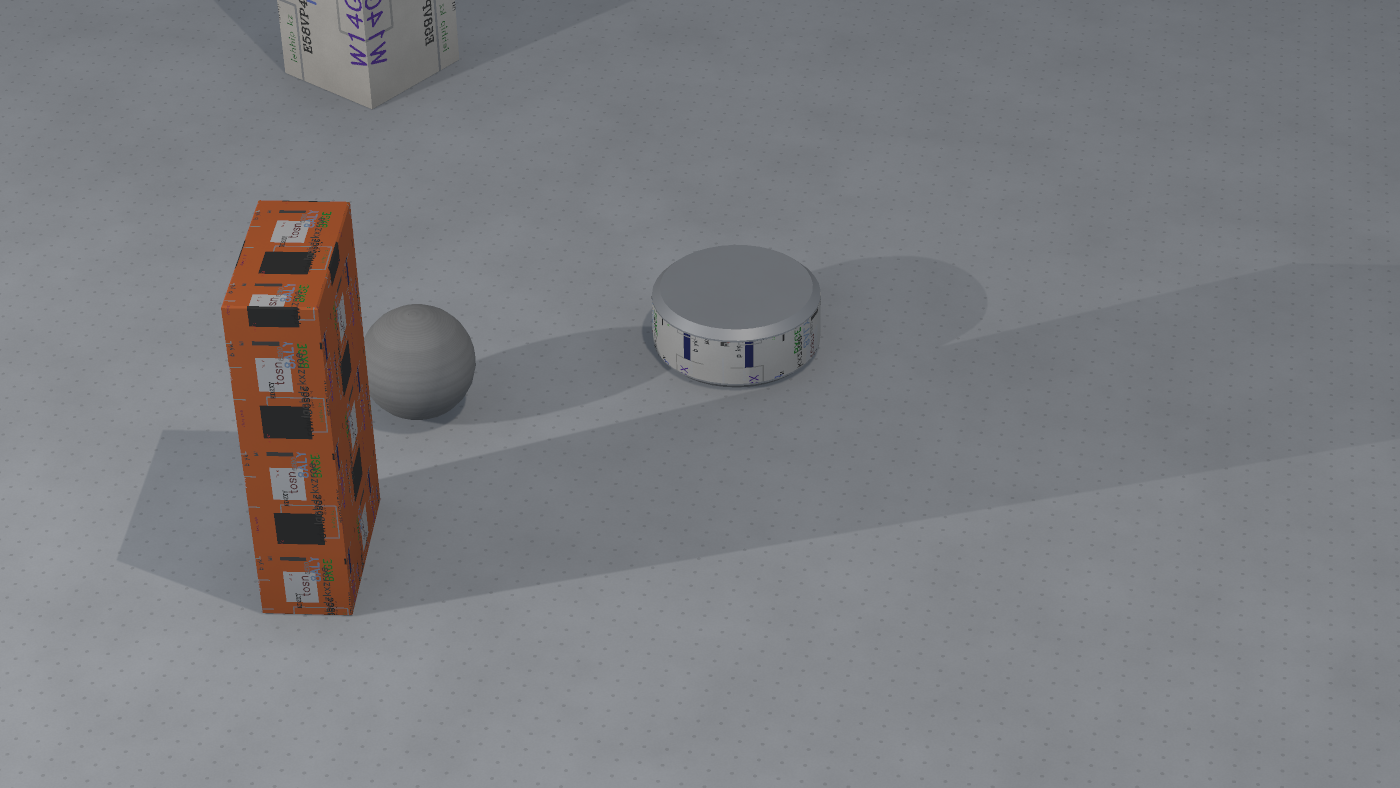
- the can at column 736, row 315 camera depth (m): 1.39
- the ball at column 418, row 361 camera depth (m): 1.35
- the box at column 303, row 405 camera depth (m): 1.19
- point column 350, row 376 camera depth (m): 1.24
